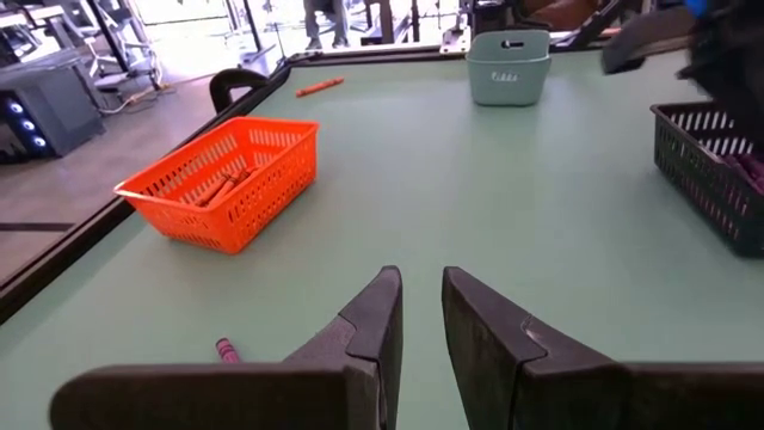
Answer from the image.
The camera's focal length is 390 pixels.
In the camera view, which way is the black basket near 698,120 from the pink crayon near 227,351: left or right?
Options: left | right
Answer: right
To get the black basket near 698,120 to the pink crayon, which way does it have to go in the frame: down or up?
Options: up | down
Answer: down
